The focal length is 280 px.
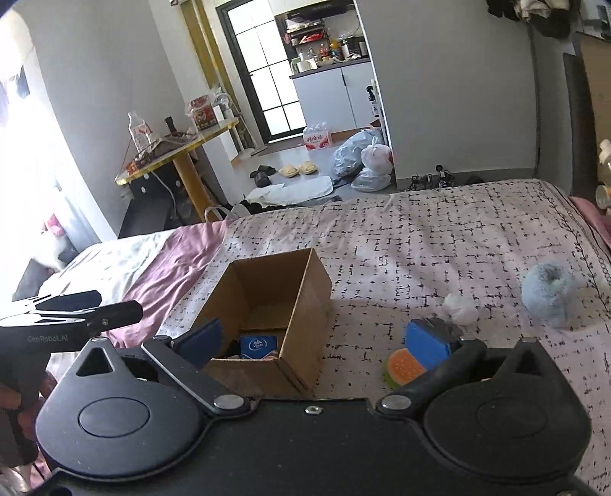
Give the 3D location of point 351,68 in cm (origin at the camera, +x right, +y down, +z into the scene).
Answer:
(34.3, -169.8, 223.3)

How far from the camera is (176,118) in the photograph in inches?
60.96

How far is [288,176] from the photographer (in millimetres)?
2251

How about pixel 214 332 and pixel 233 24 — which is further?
pixel 233 24

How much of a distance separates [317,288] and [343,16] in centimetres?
312.1

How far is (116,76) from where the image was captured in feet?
4.342

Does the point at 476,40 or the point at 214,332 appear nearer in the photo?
the point at 214,332

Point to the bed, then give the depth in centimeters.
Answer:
[439,237], 52.9 centimeters

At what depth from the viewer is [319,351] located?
1.183ft

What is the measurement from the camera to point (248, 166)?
2.851m

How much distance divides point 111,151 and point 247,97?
6.788ft

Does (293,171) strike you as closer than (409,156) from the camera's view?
No

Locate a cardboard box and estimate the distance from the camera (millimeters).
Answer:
(267,301), 508 millimeters

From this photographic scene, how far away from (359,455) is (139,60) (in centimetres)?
215.5

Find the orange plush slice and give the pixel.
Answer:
[403, 364]

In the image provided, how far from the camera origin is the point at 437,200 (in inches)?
24.39

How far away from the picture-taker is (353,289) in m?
0.492

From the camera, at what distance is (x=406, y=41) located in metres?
1.102

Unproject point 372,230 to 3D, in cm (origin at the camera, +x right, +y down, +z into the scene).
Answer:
(12.9, -4.6, 61.5)

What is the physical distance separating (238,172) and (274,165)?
0.396m
